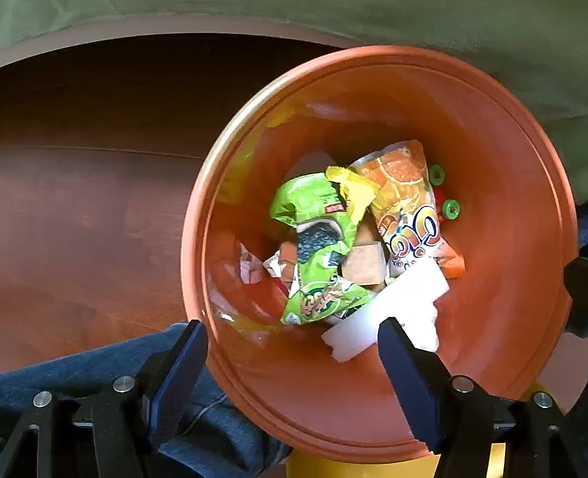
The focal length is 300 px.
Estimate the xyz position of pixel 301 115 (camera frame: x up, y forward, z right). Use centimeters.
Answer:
(7.4, 17.1, 0.4)

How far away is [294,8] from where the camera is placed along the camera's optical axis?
0.462ft

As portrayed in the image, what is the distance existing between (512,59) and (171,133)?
1.331ft

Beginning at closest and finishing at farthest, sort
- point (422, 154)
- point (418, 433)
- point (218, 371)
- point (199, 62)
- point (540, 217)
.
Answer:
point (418, 433) → point (218, 371) → point (540, 217) → point (422, 154) → point (199, 62)

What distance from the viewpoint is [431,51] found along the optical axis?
12.8 centimetres

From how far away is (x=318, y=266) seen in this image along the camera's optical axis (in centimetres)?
21.2

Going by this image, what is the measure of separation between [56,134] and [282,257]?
1.532 ft

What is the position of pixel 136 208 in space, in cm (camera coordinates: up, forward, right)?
(4.5, 39.1, -22.4)

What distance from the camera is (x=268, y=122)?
147 mm

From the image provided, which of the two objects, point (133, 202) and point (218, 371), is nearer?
point (218, 371)

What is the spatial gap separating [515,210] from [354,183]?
0.127 metres

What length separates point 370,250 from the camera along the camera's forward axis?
0.242m

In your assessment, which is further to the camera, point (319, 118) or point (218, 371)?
point (319, 118)

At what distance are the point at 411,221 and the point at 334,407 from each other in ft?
0.487

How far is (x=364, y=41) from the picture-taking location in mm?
160

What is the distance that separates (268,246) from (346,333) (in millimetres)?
102

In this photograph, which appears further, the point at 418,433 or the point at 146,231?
the point at 146,231

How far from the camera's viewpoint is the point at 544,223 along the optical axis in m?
0.154

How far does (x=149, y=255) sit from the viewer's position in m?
0.392

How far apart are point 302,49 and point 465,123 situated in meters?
0.307

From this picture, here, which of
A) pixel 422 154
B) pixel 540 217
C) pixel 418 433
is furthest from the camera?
pixel 422 154

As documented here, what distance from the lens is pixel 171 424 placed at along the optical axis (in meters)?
0.070

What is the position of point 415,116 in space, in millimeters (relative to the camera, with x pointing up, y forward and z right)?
(88, 193, 87)
